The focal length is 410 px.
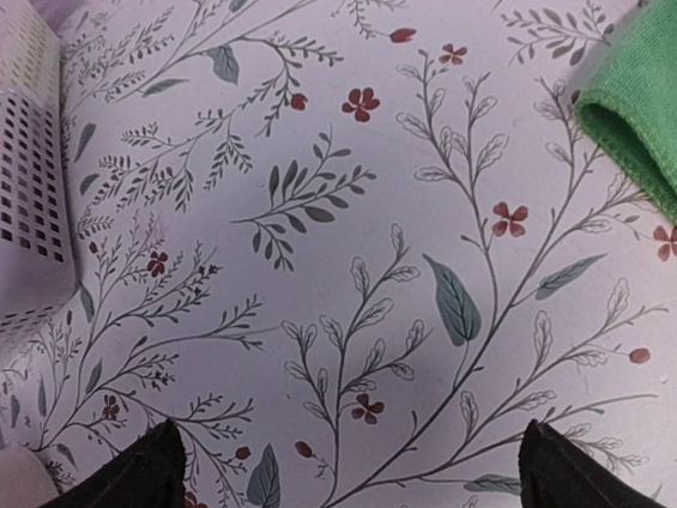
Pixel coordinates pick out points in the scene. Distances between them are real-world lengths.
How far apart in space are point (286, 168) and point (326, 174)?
2.0 centimetres

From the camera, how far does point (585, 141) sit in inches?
5.10

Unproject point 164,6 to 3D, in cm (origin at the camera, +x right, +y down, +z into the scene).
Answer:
(-12.8, -17.9, 24.2)

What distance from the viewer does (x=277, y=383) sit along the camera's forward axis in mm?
162

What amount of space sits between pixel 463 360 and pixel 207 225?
0.128m

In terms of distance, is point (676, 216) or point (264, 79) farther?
point (264, 79)

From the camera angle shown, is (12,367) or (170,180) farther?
(12,367)

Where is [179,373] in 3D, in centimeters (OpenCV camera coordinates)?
(-7.7, 5.8, 18.2)

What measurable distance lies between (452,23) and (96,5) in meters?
0.344

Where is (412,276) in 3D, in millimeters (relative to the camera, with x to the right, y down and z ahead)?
(27, 8, 148)

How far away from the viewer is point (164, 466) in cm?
8.4

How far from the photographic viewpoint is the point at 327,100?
0.174 m

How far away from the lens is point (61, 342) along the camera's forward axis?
0.738 feet

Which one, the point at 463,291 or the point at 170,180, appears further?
the point at 170,180

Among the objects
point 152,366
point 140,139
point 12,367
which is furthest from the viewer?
point 12,367

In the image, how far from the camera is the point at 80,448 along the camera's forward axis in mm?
207

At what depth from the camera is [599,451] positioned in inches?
4.40

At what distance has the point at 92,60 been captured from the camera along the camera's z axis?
269 mm

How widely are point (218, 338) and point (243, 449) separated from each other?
0.051 m

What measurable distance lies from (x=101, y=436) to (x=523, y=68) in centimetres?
29.0

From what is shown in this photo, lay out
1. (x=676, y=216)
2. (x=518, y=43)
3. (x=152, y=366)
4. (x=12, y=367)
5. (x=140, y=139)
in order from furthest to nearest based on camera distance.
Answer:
1. (x=12, y=367)
2. (x=140, y=139)
3. (x=152, y=366)
4. (x=518, y=43)
5. (x=676, y=216)

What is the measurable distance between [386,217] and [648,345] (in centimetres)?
11.0

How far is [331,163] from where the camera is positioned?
168mm
